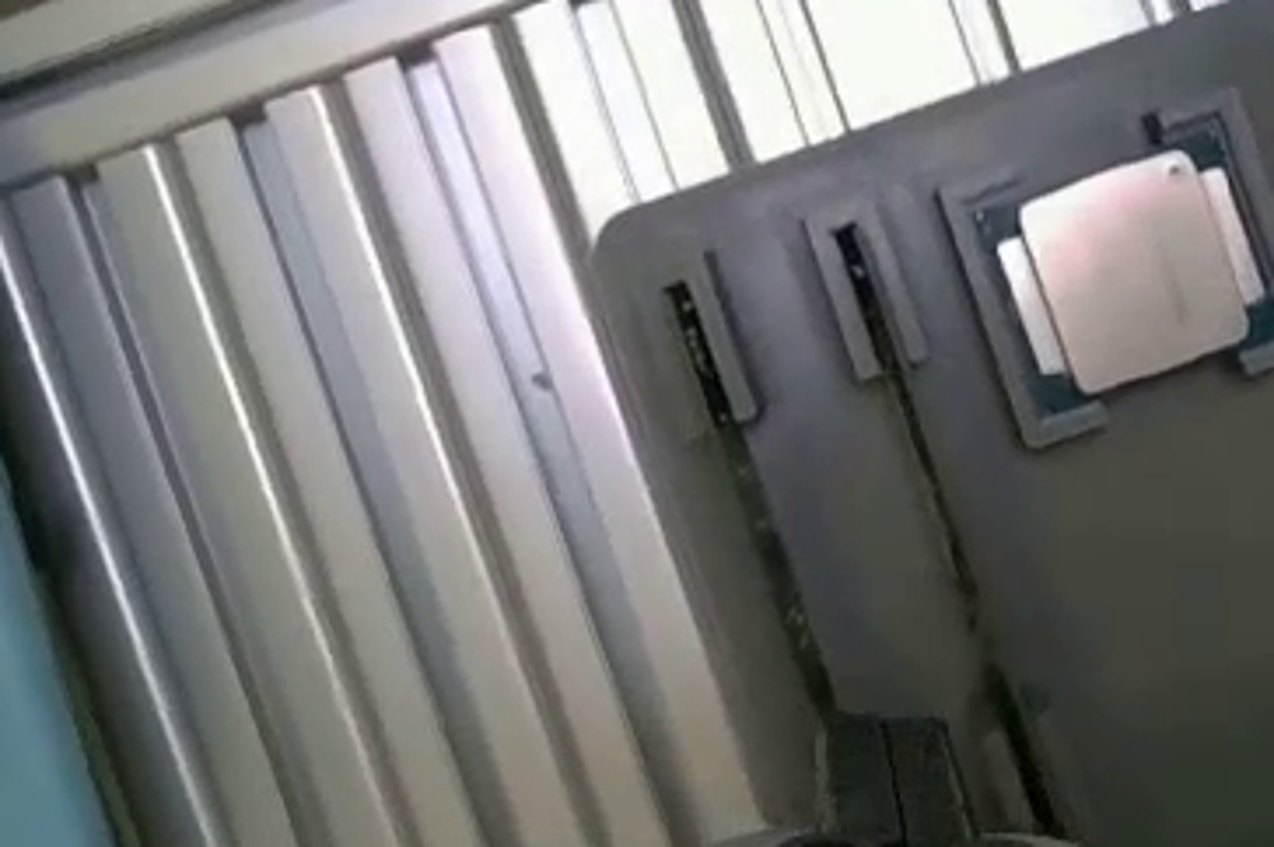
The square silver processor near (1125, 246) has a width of 4 cm.
